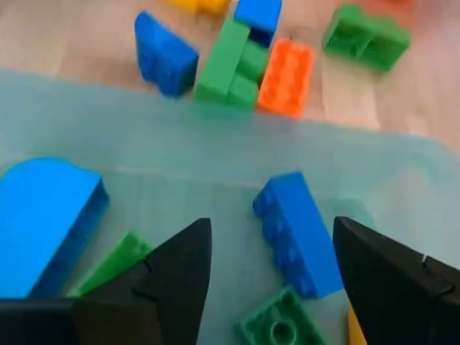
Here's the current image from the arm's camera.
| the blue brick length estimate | 6.4 centimeters |
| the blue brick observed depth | 16.3 centimeters |
